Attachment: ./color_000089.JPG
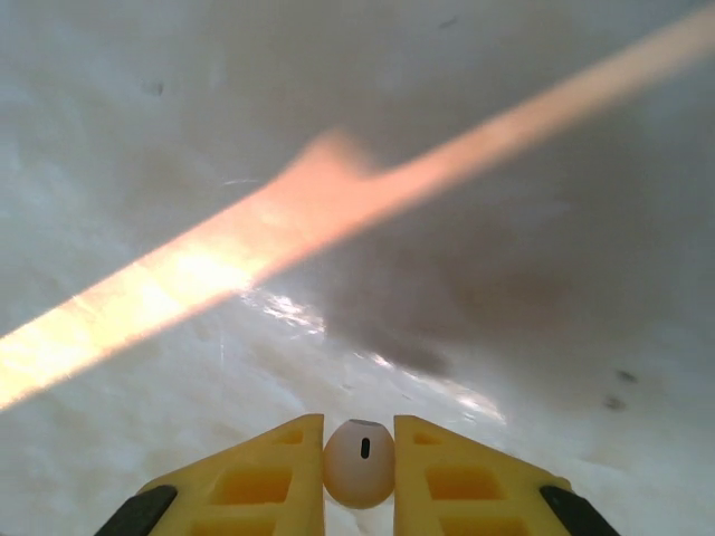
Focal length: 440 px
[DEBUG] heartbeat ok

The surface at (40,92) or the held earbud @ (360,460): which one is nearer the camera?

The held earbud @ (360,460)

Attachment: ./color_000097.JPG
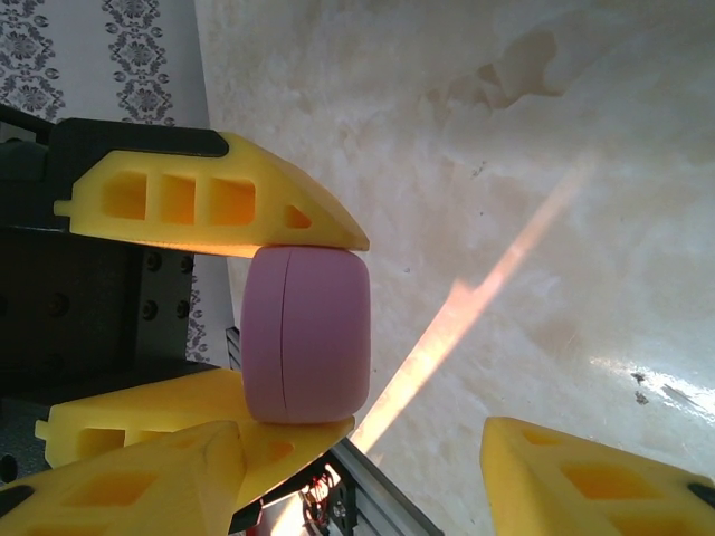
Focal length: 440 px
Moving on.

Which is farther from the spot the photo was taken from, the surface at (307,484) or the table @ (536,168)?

The surface at (307,484)

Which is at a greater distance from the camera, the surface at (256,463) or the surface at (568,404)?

The surface at (568,404)

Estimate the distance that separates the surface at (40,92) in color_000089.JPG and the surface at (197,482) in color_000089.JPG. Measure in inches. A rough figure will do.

About 4 inches

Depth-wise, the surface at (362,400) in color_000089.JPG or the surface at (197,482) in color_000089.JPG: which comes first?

The surface at (197,482) in color_000089.JPG

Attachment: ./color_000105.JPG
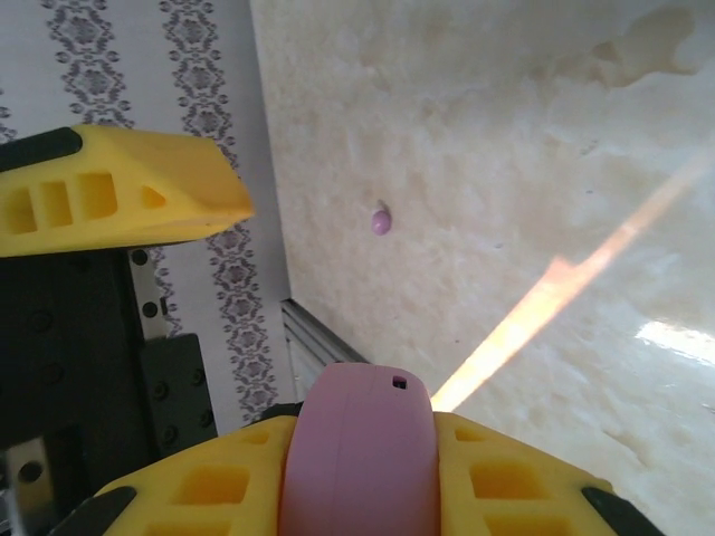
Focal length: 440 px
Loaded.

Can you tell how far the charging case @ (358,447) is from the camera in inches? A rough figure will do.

About 3 inches

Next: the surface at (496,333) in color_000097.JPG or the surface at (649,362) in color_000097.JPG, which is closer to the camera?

The surface at (649,362) in color_000097.JPG

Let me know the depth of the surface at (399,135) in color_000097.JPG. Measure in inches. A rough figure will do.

About 10 inches

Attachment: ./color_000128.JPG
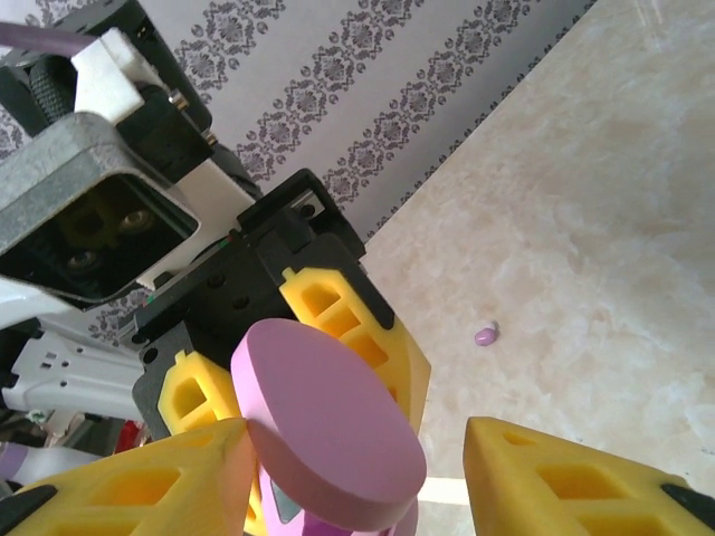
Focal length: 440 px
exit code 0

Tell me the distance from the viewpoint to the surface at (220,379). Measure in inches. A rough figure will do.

About 6 inches

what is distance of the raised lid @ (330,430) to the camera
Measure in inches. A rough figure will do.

About 4 inches

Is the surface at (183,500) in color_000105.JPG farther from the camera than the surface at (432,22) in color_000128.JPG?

No

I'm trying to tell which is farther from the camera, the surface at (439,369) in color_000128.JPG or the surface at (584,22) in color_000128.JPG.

The surface at (584,22) in color_000128.JPG

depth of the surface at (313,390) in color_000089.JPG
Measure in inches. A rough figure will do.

About 5 inches

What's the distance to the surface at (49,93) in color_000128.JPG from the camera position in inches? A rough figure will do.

About 7 inches

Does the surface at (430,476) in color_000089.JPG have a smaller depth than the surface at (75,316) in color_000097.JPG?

Yes

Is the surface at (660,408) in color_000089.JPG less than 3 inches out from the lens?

No

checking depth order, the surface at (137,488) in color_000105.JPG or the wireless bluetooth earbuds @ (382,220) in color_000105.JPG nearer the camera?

The surface at (137,488) in color_000105.JPG

